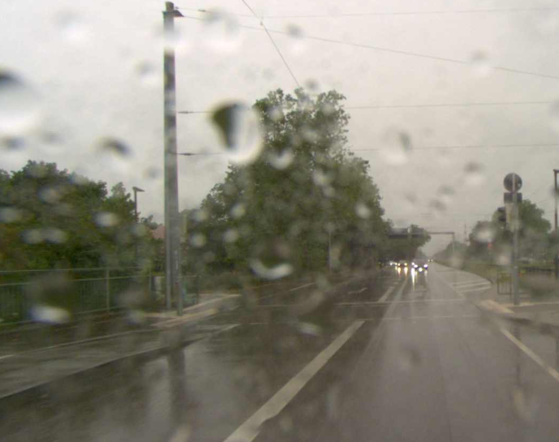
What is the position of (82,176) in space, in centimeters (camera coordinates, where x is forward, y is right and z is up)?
(5176, -1674, 375)

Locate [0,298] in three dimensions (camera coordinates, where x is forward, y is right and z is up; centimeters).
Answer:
(1258, -571, -175)

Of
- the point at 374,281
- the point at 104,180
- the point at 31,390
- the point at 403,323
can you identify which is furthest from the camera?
the point at 374,281

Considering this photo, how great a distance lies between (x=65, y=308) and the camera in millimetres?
14756

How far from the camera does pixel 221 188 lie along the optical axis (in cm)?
7891

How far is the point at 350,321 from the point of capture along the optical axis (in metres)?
13.2

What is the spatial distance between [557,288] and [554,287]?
0.21 m

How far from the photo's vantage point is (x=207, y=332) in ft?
44.0

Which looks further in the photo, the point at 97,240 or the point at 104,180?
the point at 104,180

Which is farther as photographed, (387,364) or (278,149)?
(278,149)

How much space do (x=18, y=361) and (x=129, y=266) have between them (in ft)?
27.6

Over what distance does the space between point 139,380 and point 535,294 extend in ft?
41.9

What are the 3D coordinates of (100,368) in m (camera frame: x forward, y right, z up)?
(8.59, -2.64, -2.34)

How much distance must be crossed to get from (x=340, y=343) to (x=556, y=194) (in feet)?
37.5

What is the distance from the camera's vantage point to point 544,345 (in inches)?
312

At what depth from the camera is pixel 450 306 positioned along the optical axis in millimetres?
15288

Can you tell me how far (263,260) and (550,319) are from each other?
23.5 metres

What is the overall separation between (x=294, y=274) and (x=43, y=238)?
22237 mm

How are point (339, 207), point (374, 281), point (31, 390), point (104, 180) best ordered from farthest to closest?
point (374, 281)
point (104, 180)
point (339, 207)
point (31, 390)

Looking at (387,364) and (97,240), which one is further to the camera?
(97,240)

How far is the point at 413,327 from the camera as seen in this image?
11166 mm

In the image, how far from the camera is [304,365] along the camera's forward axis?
7.99 m

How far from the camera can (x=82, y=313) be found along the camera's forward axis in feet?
54.6
